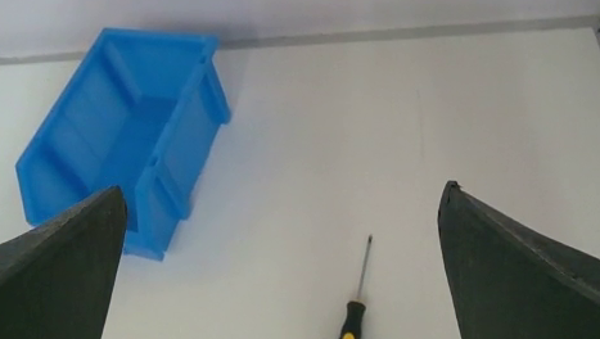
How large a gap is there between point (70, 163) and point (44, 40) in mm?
275

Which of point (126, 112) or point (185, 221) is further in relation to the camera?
point (126, 112)

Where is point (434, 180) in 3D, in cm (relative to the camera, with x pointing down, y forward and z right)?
(1.1, 60.0, 14.4)

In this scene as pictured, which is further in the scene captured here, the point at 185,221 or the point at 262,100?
the point at 262,100

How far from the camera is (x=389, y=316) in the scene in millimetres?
529

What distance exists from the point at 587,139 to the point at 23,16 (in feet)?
2.42

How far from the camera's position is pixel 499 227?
0.11m

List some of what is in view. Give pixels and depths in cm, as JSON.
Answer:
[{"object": "screwdriver", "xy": [350, 322], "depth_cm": 51.4}]

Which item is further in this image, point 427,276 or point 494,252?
point 427,276

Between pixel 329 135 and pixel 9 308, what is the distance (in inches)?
22.67

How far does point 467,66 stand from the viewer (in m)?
0.68

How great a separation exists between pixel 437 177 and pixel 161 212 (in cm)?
29.3

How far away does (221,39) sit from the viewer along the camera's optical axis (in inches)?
30.28

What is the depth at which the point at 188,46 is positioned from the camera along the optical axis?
0.62 m

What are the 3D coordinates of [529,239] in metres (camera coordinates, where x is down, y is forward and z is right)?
(0.013, 0.107, 0.044)

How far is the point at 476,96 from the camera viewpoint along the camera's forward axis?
65.3 cm

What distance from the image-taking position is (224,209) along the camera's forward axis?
0.62 m

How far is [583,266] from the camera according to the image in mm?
94
